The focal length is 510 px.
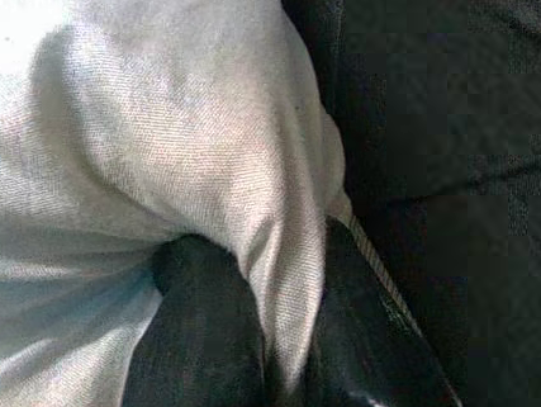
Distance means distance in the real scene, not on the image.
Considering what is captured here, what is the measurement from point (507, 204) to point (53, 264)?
0.699ft

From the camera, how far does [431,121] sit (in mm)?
281

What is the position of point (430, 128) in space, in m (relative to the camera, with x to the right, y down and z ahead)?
(0.084, -0.040, 0.282)

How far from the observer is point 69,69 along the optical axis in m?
0.070

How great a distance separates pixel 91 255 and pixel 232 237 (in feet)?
0.088

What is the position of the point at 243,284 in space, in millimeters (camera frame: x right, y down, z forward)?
(-4, 11, 68)

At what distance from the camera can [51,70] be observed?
6.9 cm

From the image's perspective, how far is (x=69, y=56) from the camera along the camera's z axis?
70mm

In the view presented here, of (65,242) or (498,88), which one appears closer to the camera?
(65,242)

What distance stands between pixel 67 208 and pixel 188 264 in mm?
19

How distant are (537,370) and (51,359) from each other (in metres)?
0.216

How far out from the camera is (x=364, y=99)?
337 mm

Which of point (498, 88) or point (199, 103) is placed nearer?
point (199, 103)

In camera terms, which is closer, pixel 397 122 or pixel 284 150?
pixel 284 150

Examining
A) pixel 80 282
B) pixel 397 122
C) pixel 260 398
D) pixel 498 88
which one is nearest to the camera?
pixel 260 398

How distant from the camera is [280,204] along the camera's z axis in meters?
0.066

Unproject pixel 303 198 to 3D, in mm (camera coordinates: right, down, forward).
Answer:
(4, -1, 68)

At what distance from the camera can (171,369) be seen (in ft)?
0.199

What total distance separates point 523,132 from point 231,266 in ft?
0.652

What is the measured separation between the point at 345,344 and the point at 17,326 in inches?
2.20

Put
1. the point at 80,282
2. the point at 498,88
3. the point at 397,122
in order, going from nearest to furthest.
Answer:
the point at 80,282
the point at 498,88
the point at 397,122

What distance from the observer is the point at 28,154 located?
68 mm

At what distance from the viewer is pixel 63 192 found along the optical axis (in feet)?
0.227
